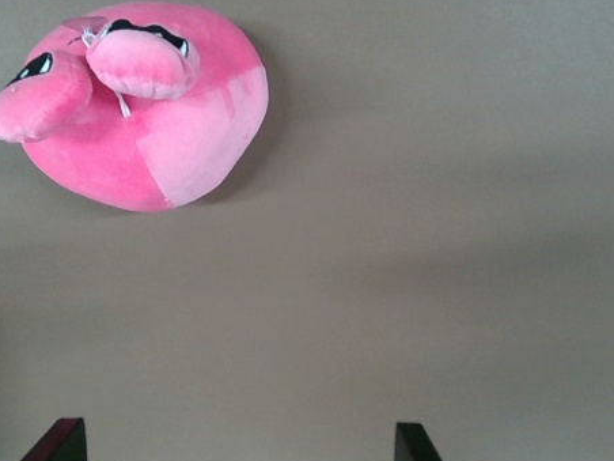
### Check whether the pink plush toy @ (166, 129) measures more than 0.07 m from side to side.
Yep

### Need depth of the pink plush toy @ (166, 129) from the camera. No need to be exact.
0.33 m

